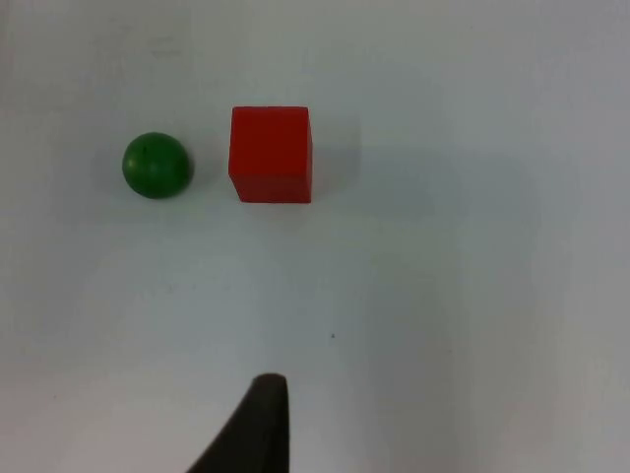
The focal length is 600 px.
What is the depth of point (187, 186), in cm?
41.9
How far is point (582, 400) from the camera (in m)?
0.360
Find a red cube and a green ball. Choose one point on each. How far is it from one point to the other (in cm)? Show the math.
Red cube: at (272, 145), depth ≈ 36.5 cm
Green ball: at (156, 165), depth ≈ 38.4 cm
Difference in the image plane ≈ 7.6 cm
Depth difference = 38.4 − 36.5 = 1.9 cm
Distance = √(difference in the image plane² + depth difference²) = √(7.6² + 1.9²) = 7.8 cm
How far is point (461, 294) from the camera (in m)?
0.384
